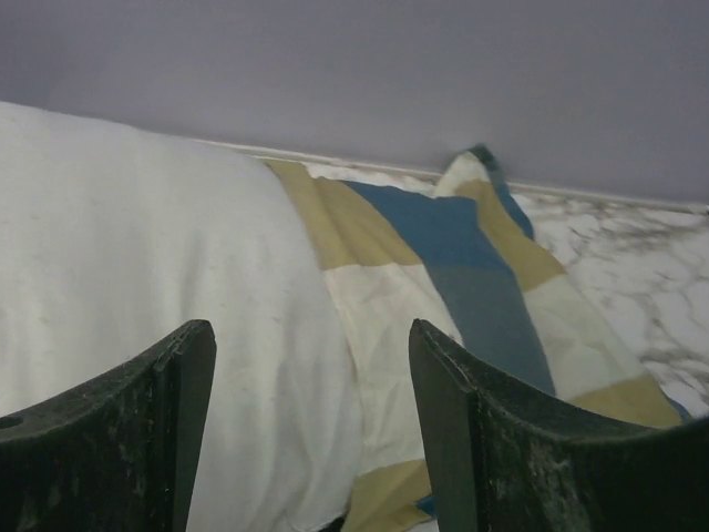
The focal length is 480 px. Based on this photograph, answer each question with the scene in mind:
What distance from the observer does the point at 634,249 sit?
660mm

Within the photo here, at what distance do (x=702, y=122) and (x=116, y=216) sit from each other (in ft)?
2.137

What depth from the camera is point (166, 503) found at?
10.3cm

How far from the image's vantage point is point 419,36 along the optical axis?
1.827ft

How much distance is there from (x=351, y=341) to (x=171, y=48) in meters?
0.550

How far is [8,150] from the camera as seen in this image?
22.3 cm

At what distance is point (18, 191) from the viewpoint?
0.695 feet

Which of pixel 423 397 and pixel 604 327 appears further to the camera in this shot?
pixel 604 327

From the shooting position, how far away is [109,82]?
2.369 feet

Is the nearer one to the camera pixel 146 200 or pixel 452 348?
pixel 452 348

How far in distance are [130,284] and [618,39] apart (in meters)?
0.543

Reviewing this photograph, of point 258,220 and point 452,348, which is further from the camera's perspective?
point 258,220

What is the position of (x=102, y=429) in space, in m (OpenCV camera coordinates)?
(-0.041, 0.026, 0.075)

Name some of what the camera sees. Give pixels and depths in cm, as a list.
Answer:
- pillow (76, 244): 21.3 cm

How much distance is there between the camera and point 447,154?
2.339 feet

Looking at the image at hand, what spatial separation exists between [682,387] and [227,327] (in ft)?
1.822

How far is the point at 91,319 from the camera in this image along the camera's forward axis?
200mm

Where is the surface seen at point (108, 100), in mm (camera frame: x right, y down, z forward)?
(-403, -271, 760)
